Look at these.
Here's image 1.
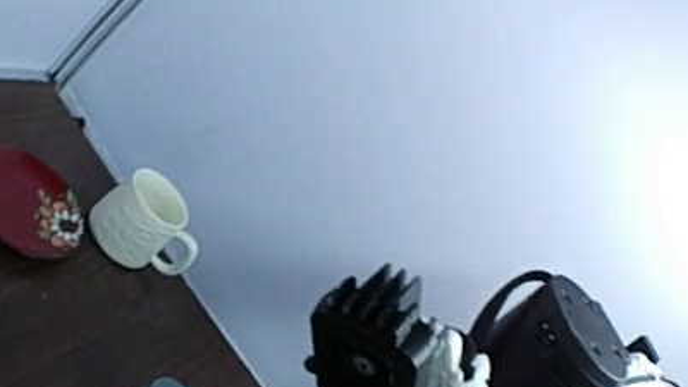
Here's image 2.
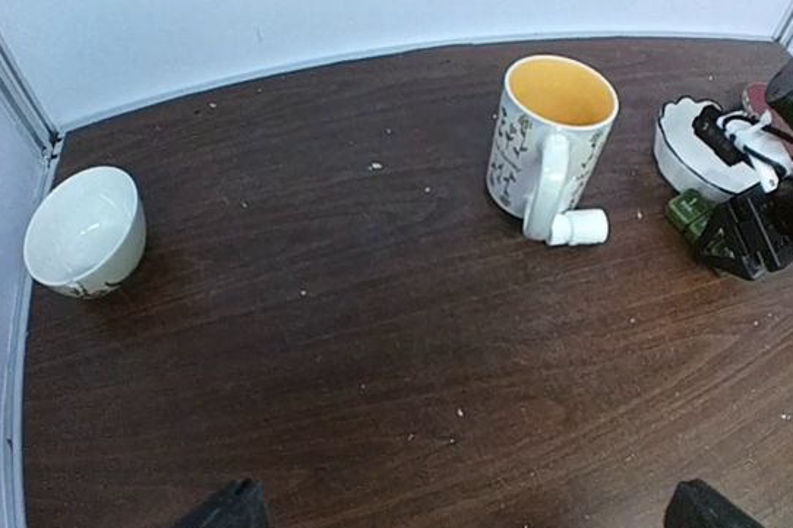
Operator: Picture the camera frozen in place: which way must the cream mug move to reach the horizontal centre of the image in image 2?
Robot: left
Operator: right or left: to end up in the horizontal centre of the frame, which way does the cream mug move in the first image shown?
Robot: right
